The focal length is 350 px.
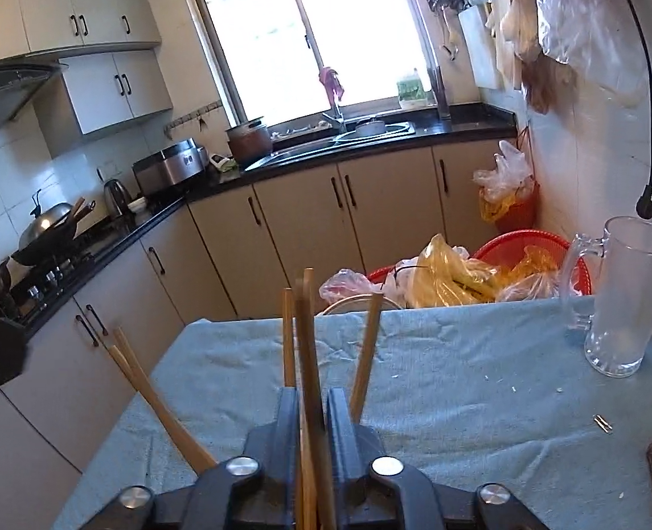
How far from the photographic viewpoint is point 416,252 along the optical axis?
141.6cm

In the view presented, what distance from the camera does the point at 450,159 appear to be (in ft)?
3.912

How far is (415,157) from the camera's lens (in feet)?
4.022

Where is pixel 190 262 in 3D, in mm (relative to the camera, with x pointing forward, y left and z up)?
(1501, 610, 20)

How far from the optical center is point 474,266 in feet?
2.473

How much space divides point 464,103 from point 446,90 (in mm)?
111

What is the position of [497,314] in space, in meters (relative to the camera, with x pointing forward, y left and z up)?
(0.405, -0.219, -0.058)

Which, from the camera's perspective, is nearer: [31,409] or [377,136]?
[31,409]

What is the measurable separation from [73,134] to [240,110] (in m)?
0.966

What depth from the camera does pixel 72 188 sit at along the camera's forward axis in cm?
140.7

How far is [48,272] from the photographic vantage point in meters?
0.940

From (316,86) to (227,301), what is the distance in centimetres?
126.5

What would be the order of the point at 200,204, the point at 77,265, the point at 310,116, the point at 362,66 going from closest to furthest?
the point at 77,265
the point at 200,204
the point at 362,66
the point at 310,116

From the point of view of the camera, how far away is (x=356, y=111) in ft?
5.736

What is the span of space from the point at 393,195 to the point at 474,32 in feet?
2.659

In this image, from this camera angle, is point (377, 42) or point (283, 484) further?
point (377, 42)

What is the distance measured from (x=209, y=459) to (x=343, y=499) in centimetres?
12.9

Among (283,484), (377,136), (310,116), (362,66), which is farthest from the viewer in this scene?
(310,116)

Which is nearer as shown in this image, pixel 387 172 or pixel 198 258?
pixel 387 172

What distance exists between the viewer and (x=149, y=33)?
1.492m

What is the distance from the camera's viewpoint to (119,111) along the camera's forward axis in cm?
140.9

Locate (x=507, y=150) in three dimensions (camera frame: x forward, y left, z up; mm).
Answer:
(922, -550, 360)

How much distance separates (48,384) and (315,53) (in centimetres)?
188.6
